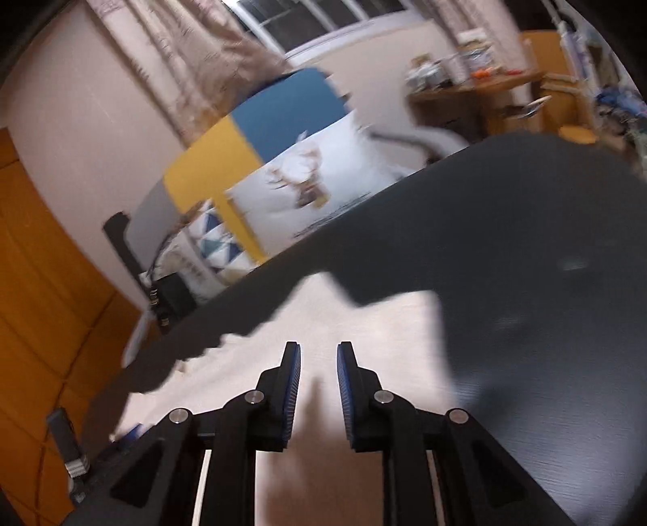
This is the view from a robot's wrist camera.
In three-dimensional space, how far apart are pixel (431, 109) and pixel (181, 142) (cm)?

118.5 centimeters

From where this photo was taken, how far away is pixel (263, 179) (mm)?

749 millimeters

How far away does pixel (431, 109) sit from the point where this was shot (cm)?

90.4 centimeters

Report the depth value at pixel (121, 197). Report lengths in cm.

95.7 centimeters

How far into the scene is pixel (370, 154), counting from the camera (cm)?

71.7 centimeters

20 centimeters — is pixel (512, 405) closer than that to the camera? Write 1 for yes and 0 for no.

1

